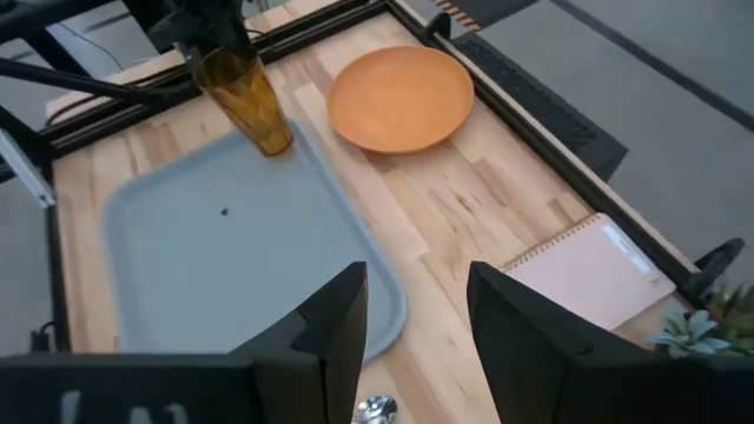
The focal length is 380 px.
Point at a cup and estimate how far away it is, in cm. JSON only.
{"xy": [229, 74], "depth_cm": 54.4}
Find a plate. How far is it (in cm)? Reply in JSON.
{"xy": [402, 92], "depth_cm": 69.8}
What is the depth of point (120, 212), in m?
0.63
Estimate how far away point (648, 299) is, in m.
0.46
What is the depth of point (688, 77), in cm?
174.8
